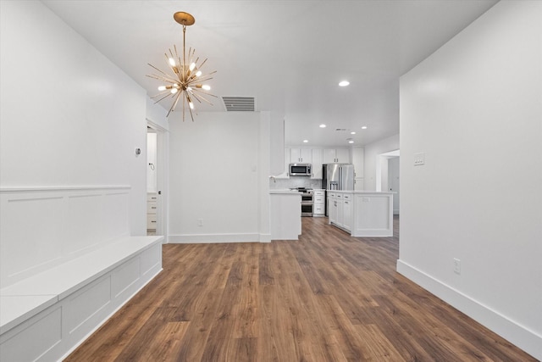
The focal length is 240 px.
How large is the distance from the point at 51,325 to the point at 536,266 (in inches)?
116

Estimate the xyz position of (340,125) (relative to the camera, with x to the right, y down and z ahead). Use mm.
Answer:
(1595, -1276, 5500)

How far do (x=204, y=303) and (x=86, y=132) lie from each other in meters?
1.92

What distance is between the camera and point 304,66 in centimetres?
272

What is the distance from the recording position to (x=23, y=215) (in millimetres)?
1639

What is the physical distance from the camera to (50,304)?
1343mm

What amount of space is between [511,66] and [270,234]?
3.75 meters

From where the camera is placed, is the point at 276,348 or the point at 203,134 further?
the point at 203,134

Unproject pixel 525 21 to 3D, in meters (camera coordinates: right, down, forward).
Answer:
(1.67, -1.04, 1.58)

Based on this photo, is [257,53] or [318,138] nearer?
[257,53]

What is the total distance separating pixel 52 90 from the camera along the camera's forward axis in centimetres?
188

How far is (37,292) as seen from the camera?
4.68 feet

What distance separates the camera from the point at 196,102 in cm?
391

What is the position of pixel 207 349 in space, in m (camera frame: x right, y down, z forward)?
(-0.40, 1.07, 1.53)

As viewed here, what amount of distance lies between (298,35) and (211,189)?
3.03 meters

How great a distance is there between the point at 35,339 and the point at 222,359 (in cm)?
100

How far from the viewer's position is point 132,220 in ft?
10.0

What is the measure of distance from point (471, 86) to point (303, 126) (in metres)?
3.88

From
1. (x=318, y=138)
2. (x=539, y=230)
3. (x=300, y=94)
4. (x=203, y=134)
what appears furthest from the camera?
(x=318, y=138)

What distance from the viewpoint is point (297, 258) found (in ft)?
11.3

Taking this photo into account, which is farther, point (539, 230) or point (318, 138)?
point (318, 138)

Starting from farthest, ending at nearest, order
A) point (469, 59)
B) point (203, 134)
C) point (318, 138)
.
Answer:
point (318, 138), point (203, 134), point (469, 59)

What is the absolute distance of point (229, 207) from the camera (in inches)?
175
